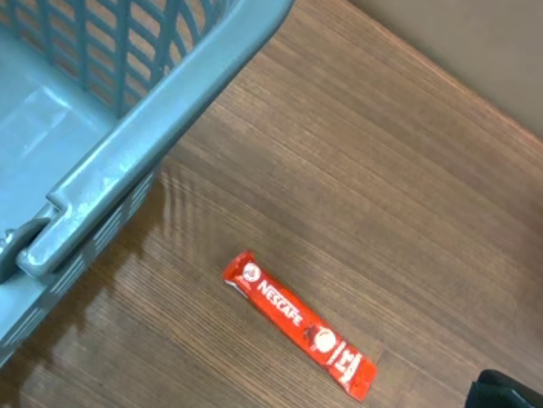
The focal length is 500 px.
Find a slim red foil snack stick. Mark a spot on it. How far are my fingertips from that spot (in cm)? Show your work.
Where the fingertips would meet: pixel (218, 400), depth ≈ 9.5 cm
Slim red foil snack stick: pixel (353, 370), depth ≈ 41.9 cm
Ahead = object depth - fingertip depth = 41.9 - 9.5 = 32.4 cm
Right of the fingertips ≈ 11.0 cm
Down from the fingertips ≈ 9.0 cm
Straight-line distance = sqrt(ahead^2 + right^2 + down^2) = sqrt(32.4^2 + 11.0^2 + 9.0^2) = 35.4 cm
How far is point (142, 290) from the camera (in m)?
0.415
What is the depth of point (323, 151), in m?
0.474
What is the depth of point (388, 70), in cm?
50.8
